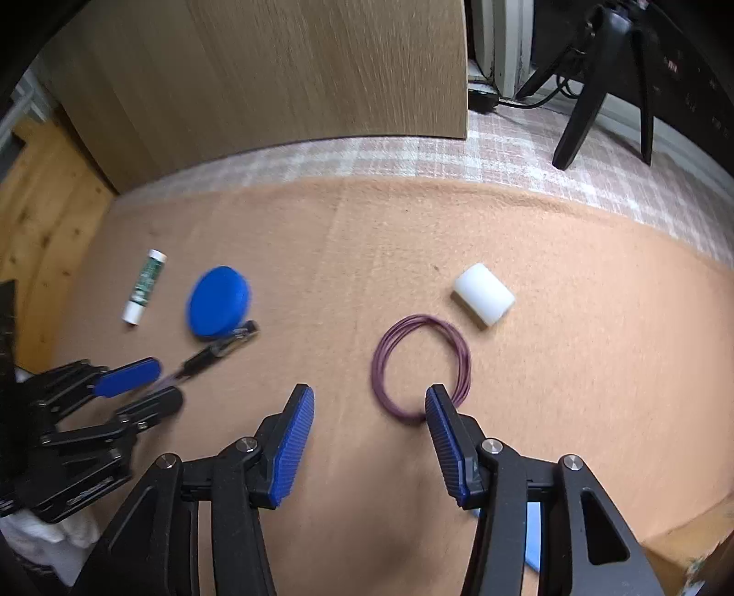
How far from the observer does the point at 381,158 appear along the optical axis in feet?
0.634

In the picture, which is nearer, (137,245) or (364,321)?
(364,321)

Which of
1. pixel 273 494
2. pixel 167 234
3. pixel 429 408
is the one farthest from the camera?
pixel 167 234

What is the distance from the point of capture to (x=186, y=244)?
211 mm

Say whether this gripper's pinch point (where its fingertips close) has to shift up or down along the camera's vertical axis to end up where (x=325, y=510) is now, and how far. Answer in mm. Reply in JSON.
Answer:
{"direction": "down", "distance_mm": 66}

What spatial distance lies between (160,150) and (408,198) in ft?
1.083

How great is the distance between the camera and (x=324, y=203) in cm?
18.5

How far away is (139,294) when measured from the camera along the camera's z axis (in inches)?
7.58

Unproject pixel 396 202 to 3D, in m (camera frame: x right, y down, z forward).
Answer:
(0.018, -0.075, 0.173)

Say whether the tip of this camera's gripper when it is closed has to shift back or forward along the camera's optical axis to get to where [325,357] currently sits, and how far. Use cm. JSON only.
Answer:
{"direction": "forward", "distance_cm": 2.1}

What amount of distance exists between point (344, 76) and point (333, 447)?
0.253m

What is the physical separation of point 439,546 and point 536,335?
12.1 cm

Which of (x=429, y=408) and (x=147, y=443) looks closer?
(x=429, y=408)

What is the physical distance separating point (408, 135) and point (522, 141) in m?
0.098

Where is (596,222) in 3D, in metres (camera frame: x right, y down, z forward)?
(0.157, -0.066, 0.139)

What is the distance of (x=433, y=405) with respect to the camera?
10.4cm

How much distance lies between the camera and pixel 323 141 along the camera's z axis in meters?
0.217

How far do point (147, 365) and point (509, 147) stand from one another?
32.7 centimetres

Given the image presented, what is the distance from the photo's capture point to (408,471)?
123 mm

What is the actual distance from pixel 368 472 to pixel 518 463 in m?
0.084

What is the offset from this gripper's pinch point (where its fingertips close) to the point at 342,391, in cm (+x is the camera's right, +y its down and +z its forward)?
(-1.4, 0.1, 1.3)

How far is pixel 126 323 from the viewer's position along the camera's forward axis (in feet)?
0.670

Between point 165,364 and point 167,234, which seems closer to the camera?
point 165,364

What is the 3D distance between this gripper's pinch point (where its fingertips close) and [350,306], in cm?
5.2

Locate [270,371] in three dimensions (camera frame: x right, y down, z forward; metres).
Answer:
(-0.056, 0.031, 0.155)

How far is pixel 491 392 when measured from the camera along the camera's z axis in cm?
12.7

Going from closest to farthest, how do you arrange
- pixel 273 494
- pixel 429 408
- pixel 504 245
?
pixel 273 494
pixel 429 408
pixel 504 245
